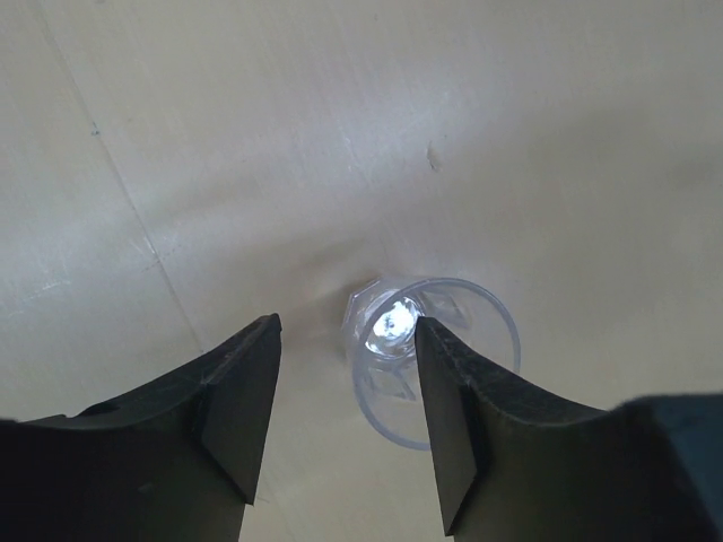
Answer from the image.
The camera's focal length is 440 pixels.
[request] How far away from the viewer does point (205,78) sit in centimeters? Round it. Number only.
[reply] 19
[request] How far away from the viewer does point (659,177) sit in centimeters? Round it. Number only.
[reply] 25
[request] How far away from the viewer does point (97,382) sit in centimeters? Round it. Number only.
[reply] 20
[request] How far away from the viewer does point (261,437) sit in centimeters? Round it. Number only.
[reply] 13
